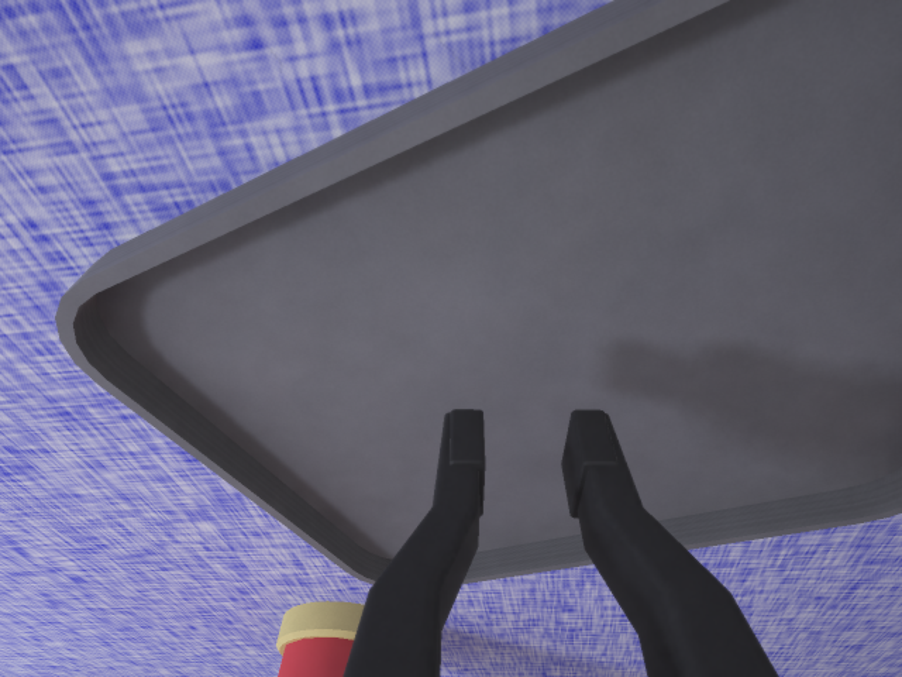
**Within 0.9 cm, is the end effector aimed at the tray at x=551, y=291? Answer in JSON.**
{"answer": false}

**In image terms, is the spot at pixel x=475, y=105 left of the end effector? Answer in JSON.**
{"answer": true}

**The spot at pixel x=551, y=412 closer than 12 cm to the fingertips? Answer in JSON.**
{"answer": true}

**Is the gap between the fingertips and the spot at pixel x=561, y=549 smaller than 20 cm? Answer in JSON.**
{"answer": true}

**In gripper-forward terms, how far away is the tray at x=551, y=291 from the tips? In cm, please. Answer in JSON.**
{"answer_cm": 4.4}

